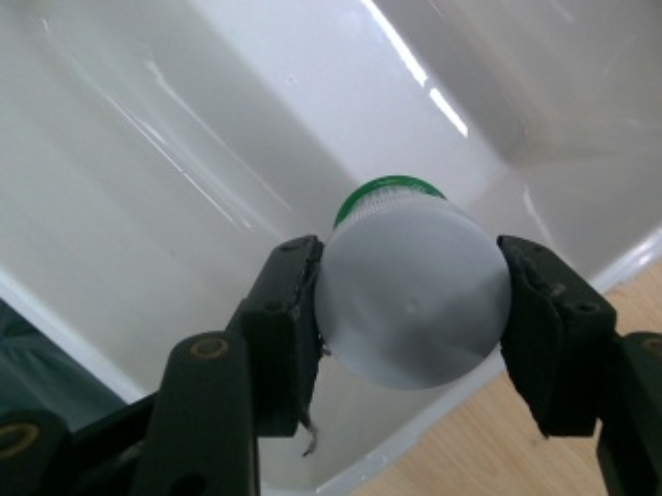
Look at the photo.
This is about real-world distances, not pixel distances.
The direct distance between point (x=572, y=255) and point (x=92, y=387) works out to 0.39 m.
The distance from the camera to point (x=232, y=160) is 0.24 m.
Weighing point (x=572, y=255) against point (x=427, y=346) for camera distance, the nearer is point (x=427, y=346).
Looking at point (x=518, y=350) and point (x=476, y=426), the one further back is point (x=476, y=426).
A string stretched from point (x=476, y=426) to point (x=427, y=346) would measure 0.22 m.
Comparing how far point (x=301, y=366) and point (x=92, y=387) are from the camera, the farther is point (x=92, y=387).
